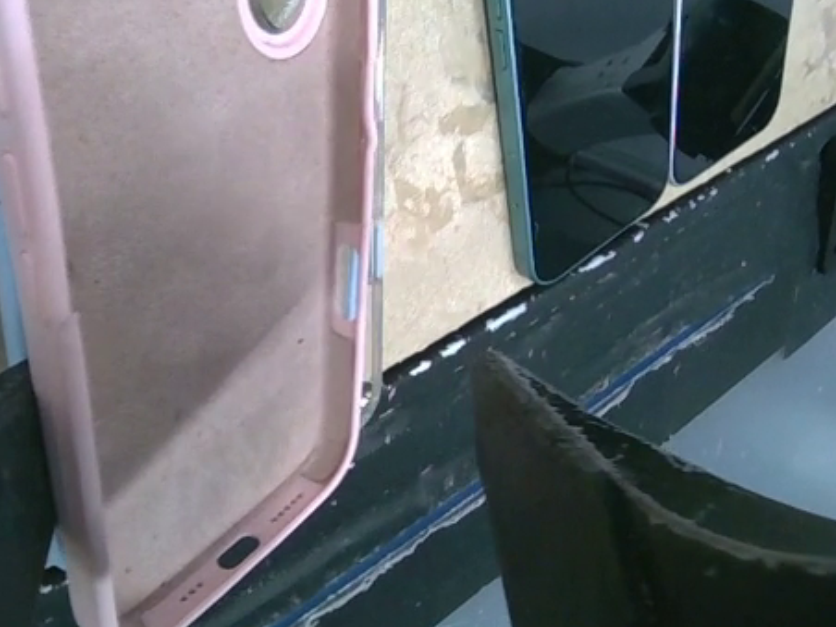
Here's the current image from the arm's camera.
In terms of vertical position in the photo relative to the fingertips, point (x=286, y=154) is further up.
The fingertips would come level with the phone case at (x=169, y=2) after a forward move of 2.8 cm.
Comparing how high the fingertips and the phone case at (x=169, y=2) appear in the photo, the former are lower.
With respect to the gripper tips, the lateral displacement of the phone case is 1.5 cm left.
